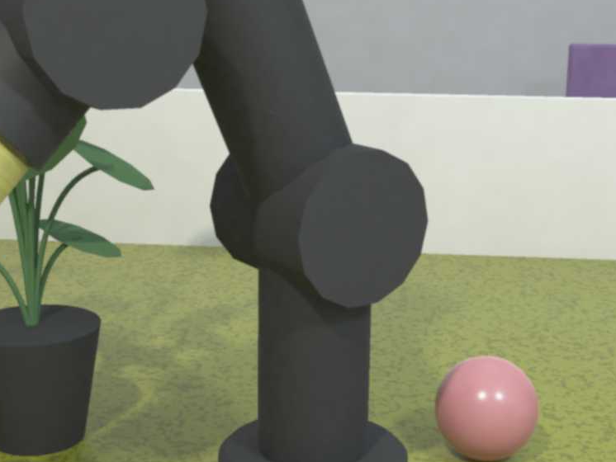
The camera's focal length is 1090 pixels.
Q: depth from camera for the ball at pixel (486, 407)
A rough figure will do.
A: 67 cm
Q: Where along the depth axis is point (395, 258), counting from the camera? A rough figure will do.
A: 59 cm
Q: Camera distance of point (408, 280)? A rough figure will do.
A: 111 cm
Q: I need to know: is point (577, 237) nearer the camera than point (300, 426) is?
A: nope
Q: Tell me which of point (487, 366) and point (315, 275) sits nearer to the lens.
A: point (315, 275)
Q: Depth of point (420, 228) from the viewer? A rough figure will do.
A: 59 cm
